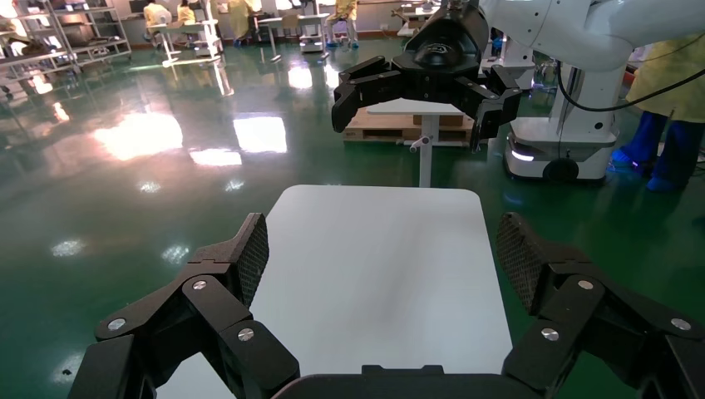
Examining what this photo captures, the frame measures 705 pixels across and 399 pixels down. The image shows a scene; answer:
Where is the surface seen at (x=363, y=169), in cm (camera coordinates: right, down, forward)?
(8.4, -28.1, 294.8)

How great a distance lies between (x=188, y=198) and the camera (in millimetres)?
2570

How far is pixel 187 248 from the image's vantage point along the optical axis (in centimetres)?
215.2

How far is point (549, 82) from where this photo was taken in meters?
3.776

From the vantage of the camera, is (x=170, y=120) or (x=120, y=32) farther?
(x=120, y=32)

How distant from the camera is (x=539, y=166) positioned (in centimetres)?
236.0

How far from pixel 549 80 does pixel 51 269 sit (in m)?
4.476

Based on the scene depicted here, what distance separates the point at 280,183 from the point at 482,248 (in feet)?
7.101

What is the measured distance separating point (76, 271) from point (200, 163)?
1.227 m

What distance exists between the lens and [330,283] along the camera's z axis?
2.178ft

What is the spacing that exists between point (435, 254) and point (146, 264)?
1889 millimetres

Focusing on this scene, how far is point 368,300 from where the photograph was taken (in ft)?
2.095

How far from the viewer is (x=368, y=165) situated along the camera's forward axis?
9.786ft

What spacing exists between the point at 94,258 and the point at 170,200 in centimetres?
61.5

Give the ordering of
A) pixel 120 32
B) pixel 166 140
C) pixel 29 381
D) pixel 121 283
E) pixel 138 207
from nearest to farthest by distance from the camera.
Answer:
pixel 29 381, pixel 121 283, pixel 138 207, pixel 166 140, pixel 120 32

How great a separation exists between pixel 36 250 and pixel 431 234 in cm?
245.9

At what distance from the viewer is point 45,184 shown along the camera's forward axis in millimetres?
2685

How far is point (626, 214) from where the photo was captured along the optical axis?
2.041 meters

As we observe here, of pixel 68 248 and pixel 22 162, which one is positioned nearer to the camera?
pixel 68 248

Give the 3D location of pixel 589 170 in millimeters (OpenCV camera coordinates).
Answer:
(1503, -210, 2290)

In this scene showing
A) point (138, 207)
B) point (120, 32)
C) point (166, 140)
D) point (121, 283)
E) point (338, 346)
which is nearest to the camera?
point (338, 346)

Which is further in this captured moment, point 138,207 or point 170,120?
point 170,120

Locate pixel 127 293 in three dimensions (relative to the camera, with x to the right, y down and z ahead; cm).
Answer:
(-118.3, 46.8, 188.1)
